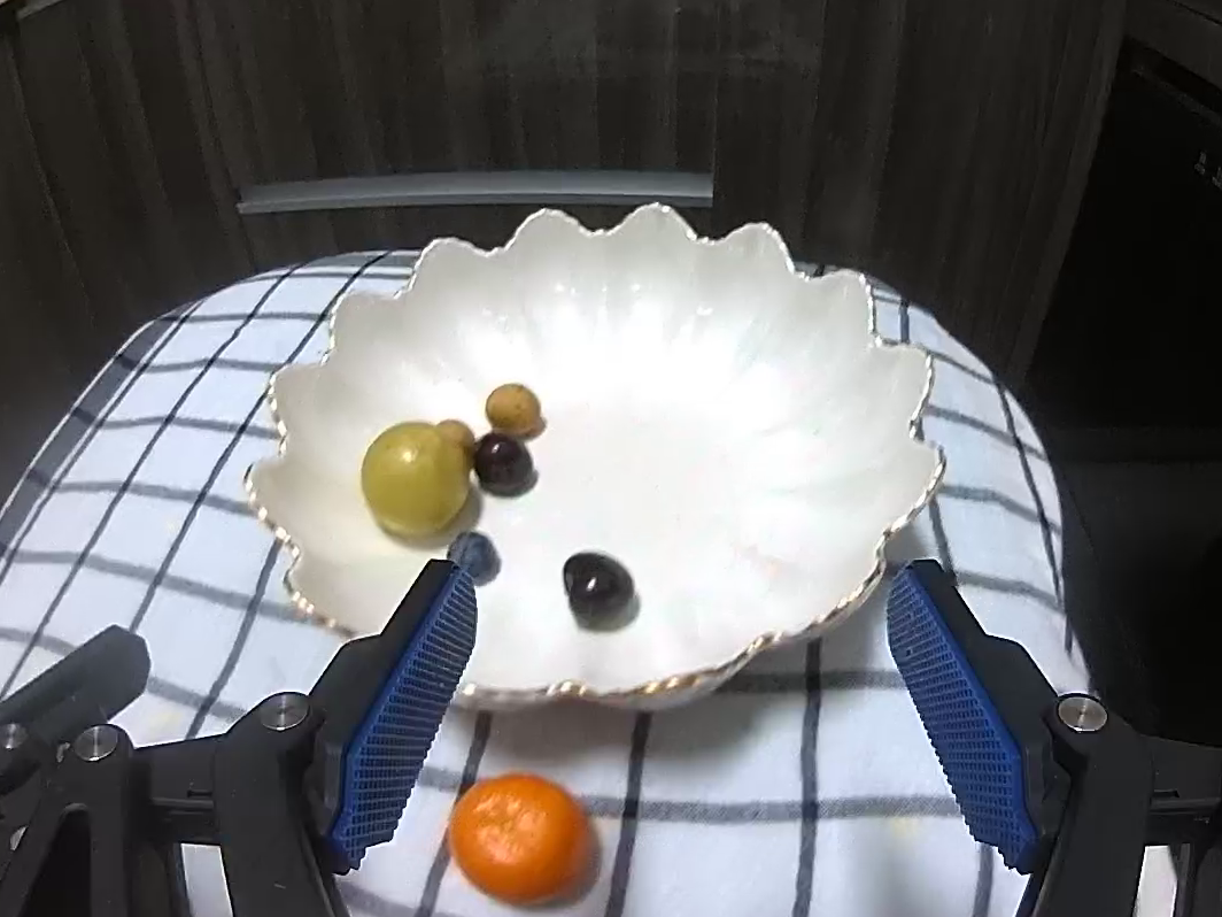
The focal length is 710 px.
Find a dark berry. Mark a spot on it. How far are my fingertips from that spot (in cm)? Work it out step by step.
Where the fingertips would meet: pixel (687, 571), depth ≈ 12.9 cm
Dark berry: pixel (598, 587), depth ≈ 25.2 cm
Forward = object depth - fingertip depth = 25.2 - 12.9 = 12.3 cm
Right of the fingertips ≈ -3.2 cm
Down from the fingertips ≈ 4.2 cm
Straight-line distance = sqrt(forward^2 + right^2 + down^2) = sqrt(12.3^2 + (-3.2)^2 + 4.2^2) = 13.4 cm
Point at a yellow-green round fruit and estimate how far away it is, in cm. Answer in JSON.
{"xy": [414, 474], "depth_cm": 27.1}
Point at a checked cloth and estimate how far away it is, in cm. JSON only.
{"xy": [796, 909], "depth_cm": 17.7}
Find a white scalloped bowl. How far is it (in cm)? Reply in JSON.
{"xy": [732, 442], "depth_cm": 34.4}
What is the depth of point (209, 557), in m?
0.278
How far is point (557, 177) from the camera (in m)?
0.721
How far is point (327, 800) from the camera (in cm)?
6.2
